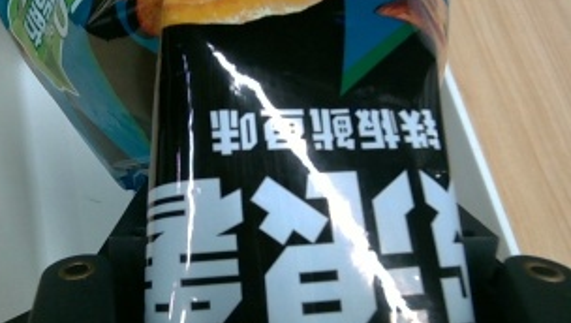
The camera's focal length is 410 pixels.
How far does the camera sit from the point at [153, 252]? 6.2 cm.
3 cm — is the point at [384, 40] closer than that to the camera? No.
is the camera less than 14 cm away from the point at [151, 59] Yes.
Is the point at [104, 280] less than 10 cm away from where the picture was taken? Yes.
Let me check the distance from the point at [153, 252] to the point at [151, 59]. 3.5 cm.
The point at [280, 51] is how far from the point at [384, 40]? 1.8 cm.
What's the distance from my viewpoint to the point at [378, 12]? 7.2 cm.
